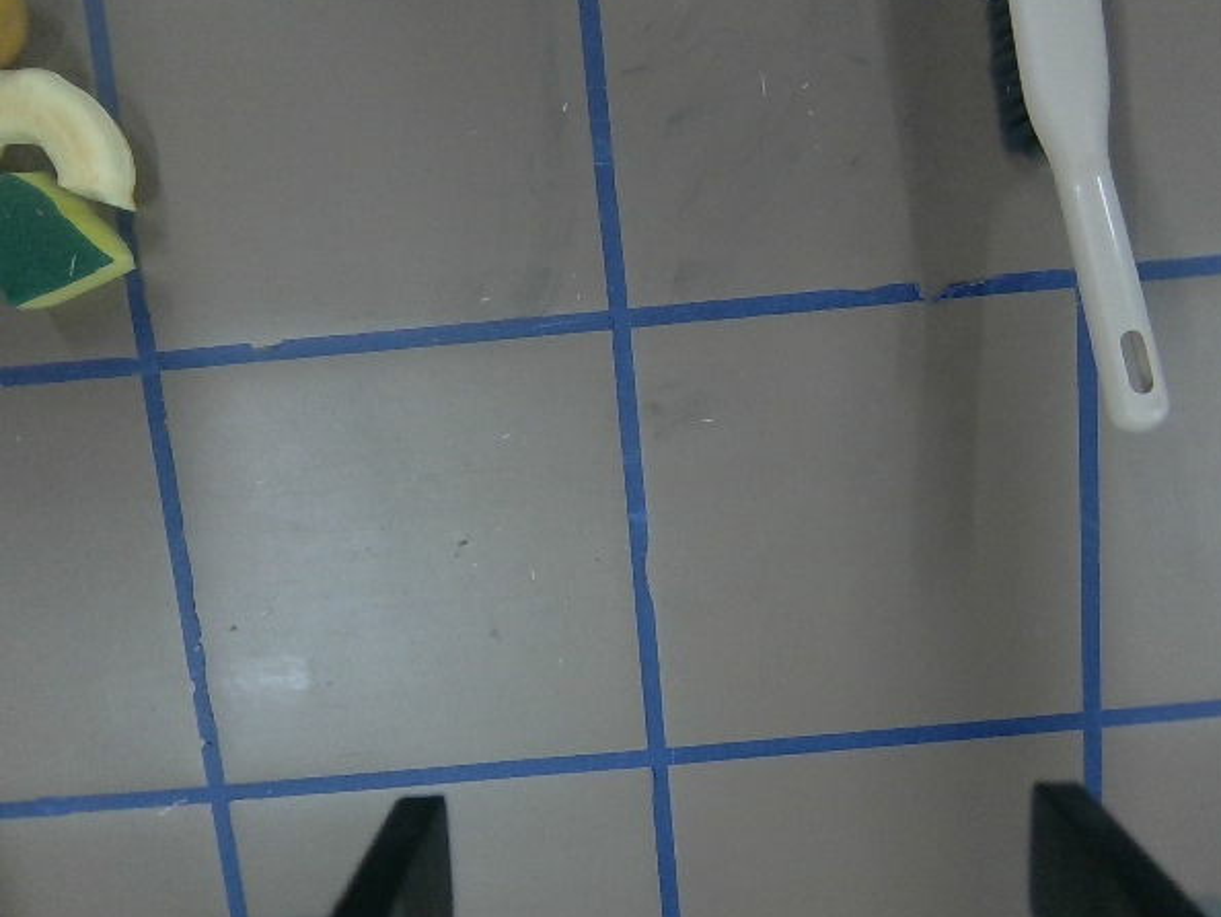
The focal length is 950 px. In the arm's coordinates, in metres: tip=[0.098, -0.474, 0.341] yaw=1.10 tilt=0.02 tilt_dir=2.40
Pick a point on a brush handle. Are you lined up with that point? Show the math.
Brush handle: at (1125, 352)
Going straight down, the gripper lands at: (687, 521)
Offset right in the image: about 0.189 m
Offset up in the image: about 0.082 m
Image right, in the arm's axes = (cos(yaw), sin(yaw)) = (cos(1.10), sin(1.10)) = (0.454, 0.891)
Image up, in the arm's axes = (-sin(yaw), cos(yaw)) = (-0.891, 0.454)
Move = offset right * image right + offset up * image up = 0.189 * (0.454, 0.891) + 0.082 * (-0.891, 0.454) = (0.013, 0.206) m
Goal = tip + move = (0.098, -0.474) + (0.013, 0.206) = (0.111, -0.268) m
Length of the move = sqrt(0.013^2 + 0.206^2) = 0.206 m
Lined up (within 0.02 m)? 0.206 >= 0.02, so no
